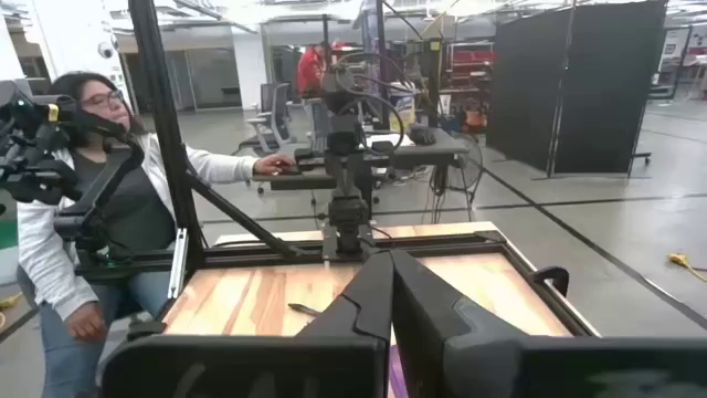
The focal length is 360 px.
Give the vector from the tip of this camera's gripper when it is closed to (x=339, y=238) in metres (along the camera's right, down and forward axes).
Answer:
(-0.046, 0.066, 0.721)

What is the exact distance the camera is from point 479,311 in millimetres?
68

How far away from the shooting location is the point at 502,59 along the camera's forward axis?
170.59 inches

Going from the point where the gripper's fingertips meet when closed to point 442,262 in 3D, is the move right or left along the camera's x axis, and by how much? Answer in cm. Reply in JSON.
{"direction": "right", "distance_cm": 18.6}

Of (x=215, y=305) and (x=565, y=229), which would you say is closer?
(x=215, y=305)

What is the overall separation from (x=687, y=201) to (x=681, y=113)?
295.8cm

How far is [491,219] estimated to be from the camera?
289.4cm

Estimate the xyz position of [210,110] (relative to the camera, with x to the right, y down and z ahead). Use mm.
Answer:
(-1903, -1199, 4708)

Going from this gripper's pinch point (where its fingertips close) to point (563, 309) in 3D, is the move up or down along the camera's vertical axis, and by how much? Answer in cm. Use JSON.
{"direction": "down", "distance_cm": 17.1}

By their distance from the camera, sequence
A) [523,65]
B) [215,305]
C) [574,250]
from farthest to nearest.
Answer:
[523,65], [574,250], [215,305]

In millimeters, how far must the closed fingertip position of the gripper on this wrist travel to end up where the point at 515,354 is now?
71

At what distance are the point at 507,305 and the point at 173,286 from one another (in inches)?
25.90

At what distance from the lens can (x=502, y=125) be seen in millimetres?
4463

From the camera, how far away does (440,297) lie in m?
0.073

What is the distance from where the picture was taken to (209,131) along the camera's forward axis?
4.213 m

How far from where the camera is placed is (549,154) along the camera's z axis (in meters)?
3.682

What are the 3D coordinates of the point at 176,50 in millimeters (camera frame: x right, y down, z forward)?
(-2203, -1857, 4389)

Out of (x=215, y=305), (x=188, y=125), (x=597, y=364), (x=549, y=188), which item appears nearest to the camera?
(x=597, y=364)

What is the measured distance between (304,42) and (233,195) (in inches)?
81.19

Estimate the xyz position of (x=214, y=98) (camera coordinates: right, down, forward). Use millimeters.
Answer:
(-1791, -1306, 4571)

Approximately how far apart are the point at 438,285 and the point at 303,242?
2.679 ft

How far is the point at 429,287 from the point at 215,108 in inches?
199.46

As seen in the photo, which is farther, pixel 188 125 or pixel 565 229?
pixel 188 125

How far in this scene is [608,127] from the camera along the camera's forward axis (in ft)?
11.374

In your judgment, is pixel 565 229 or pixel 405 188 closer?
pixel 565 229

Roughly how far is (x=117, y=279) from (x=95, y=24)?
274.9cm

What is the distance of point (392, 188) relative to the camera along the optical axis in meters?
3.542
